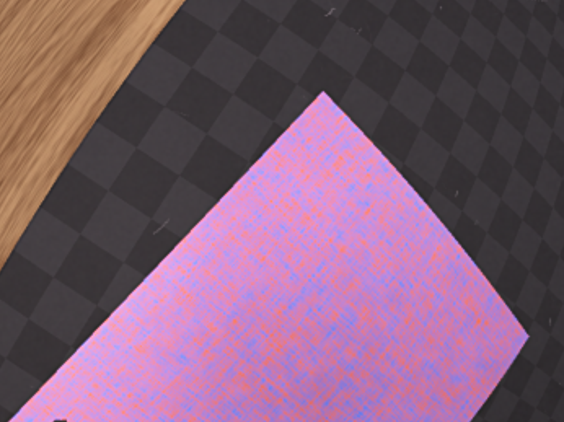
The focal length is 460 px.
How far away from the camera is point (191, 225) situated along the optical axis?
0.251 meters

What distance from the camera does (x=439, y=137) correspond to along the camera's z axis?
30.2 cm

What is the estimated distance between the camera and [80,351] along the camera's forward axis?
9.05 inches

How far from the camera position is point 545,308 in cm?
33.2

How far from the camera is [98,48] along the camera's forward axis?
1.025 metres

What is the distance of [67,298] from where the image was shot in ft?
0.752

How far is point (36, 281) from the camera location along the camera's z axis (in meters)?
0.224

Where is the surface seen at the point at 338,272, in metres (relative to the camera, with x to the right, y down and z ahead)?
(0.034, 0.037, 0.276)

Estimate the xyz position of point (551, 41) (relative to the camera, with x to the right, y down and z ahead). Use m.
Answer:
(0.249, -0.147, 0.349)

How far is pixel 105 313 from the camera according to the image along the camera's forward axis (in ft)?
0.771

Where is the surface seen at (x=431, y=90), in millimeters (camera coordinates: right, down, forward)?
(106, -82, 302)

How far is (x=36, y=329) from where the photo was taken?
22.3 centimetres
